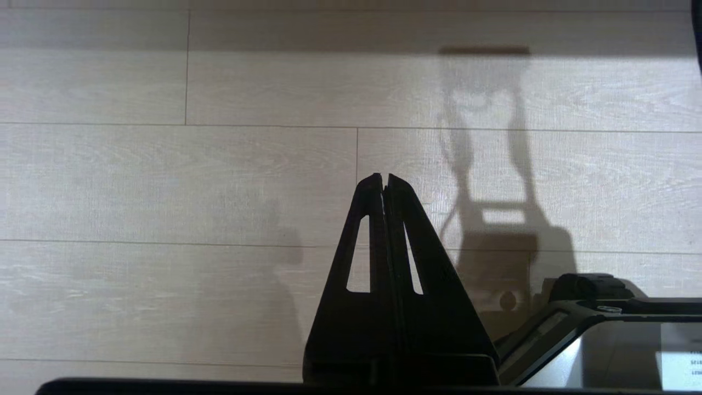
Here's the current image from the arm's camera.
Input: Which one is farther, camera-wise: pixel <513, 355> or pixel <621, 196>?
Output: Pixel <621, 196> is farther.
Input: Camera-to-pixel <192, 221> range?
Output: It's about 589mm away.
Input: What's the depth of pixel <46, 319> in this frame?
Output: 588mm from the camera.
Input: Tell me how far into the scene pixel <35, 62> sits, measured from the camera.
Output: Somewhere near 598mm.
